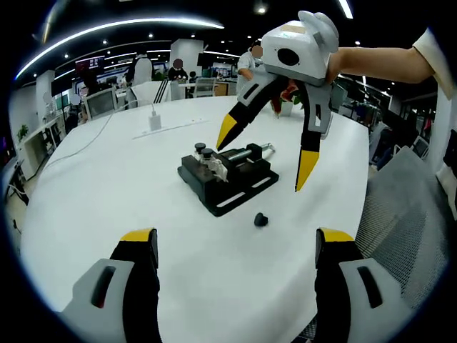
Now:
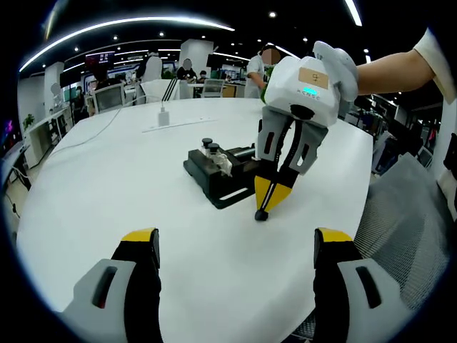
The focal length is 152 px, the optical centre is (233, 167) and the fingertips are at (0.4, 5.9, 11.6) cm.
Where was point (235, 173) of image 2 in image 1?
[232, 177]
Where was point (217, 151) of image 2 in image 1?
[211, 156]
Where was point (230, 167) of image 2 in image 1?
[226, 172]
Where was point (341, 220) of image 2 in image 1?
[341, 218]
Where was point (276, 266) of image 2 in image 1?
[277, 271]
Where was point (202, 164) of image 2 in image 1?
[196, 171]
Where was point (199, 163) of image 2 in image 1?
[193, 171]
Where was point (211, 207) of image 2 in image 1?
[208, 215]
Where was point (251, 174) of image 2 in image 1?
[248, 175]
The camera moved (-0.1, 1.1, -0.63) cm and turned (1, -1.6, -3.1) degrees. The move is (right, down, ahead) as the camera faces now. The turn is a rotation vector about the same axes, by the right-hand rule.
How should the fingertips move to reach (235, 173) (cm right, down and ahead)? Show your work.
Match in image 1: (232, 177)
Lens distortion: small
With the camera's turn undone = (232, 177) rotated by (-1, 1.6, 3.1) degrees = (236, 180)
Parallax in y = 180 - 173 = 7 px, too small to triangulate
Estimated depth ≈ 23.1 cm
Right of the camera = (x - centre x) · depth / focal length = (235 - 233) · 23.1 / 152 = 0.3 cm
Down from the camera = (y - centre y) · depth / focal length = (173 - 167) · 23.1 / 152 = 0.9 cm
From the fingertips = (right, down, depth) - fingertips = (0.3, 0.9, 23.1) - (0.4, 5.9, 11.6) = (-0.1, -5.0, 11.5) cm
Would the fingertips close on that exact spot? no
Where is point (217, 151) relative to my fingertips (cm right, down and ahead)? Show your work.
Match in image 1: (211, 156)
Lens distortion: small
With the camera's turn undone = (211, 156) rotated by (-1, 1.6, 3.1) degrees = (216, 158)
Parallax in y = 158 - 151 = 7 px, too small to triangulate
Estimated depth ≈ 23.7 cm
Right of the camera = (x - centre x) · depth / focal length = (217 - 233) · 23.7 / 152 = -2.5 cm
Down from the camera = (y - centre y) · depth / focal length = (151 - 167) · 23.7 / 152 = -2.5 cm
From the fingertips = (right, down, depth) - fingertips = (-2.5, -2.5, 23.7) - (0.4, 5.9, 11.6) = (-2.9, -8.4, 12.1) cm
Would the fingertips close on that exact spot? no
